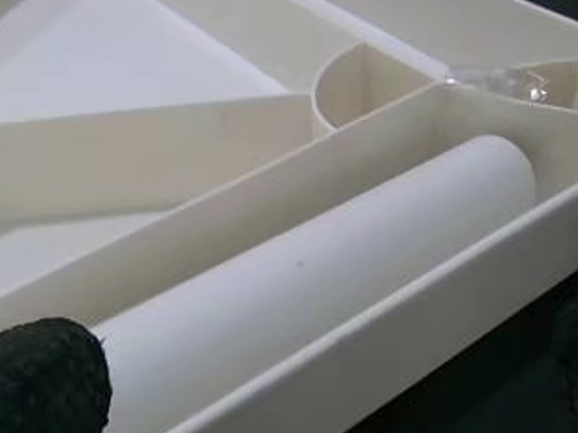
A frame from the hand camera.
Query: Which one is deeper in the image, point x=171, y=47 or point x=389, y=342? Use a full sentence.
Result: Given point x=389, y=342 and point x=171, y=47, the farther one from the lens is point x=171, y=47.
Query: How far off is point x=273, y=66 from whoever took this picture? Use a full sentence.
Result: Looking through the camera, point x=273, y=66 is about 296 millimetres away.
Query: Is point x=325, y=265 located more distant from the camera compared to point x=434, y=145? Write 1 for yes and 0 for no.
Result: 0
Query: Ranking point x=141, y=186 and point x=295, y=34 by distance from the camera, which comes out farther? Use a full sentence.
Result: Seen from the camera, of point x=141, y=186 and point x=295, y=34 the further one is point x=295, y=34.
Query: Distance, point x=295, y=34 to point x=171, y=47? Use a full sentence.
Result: The Euclidean distance from point x=295, y=34 to point x=171, y=47 measures 62 millimetres.
